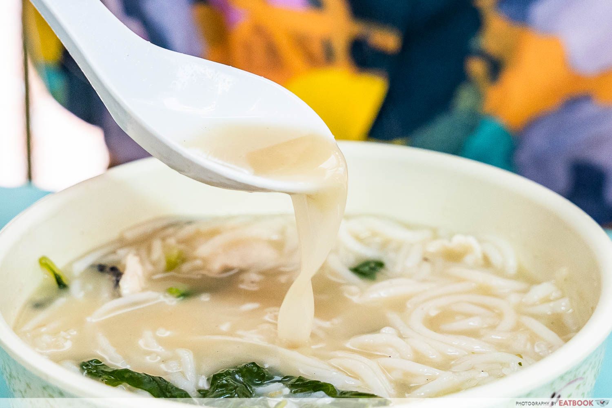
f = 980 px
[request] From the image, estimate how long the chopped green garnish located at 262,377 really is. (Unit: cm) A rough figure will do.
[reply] approx. 5 cm
